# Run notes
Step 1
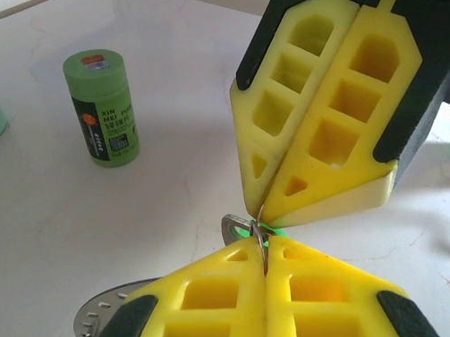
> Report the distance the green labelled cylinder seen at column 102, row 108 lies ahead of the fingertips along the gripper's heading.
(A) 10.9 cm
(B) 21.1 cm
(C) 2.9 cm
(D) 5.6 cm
B
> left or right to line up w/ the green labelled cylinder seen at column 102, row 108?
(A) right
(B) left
B
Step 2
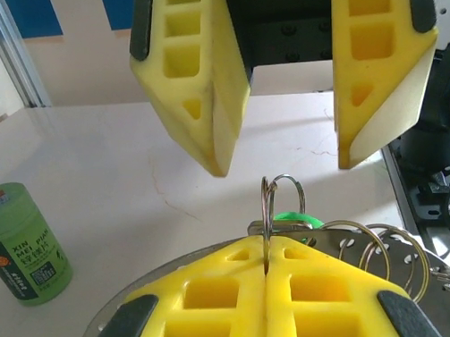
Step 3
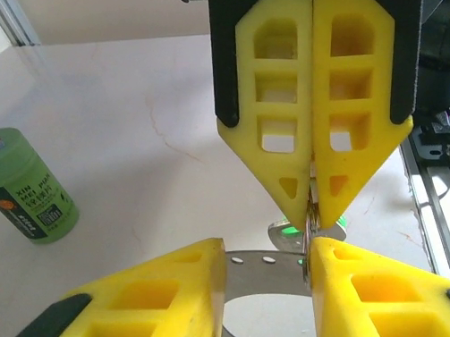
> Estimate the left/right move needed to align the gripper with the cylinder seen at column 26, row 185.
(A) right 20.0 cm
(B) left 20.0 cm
B
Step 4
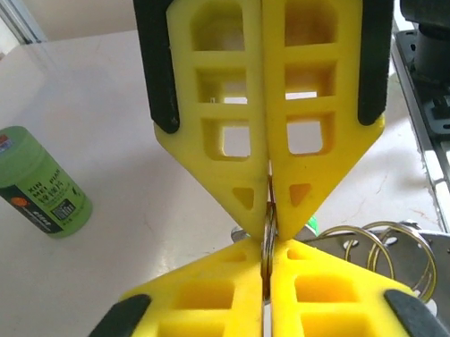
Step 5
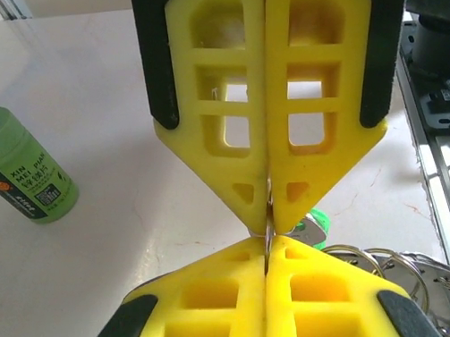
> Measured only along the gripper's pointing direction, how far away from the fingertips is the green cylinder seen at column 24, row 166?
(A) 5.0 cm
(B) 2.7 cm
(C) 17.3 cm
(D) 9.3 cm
C
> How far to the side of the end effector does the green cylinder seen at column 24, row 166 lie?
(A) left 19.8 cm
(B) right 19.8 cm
A
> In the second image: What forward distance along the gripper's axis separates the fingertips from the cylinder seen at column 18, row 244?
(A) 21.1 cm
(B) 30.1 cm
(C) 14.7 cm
C
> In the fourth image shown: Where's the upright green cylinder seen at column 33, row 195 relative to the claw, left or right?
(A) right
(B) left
B
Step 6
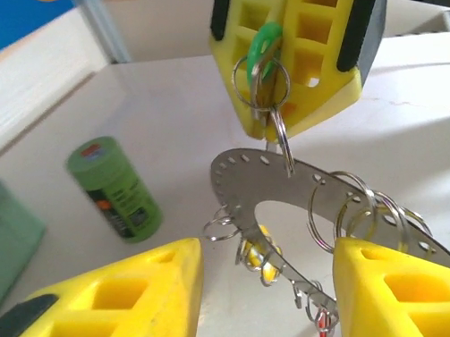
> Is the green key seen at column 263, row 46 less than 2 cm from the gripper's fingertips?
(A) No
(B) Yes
A
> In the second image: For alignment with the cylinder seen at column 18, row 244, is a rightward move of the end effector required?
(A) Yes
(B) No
B
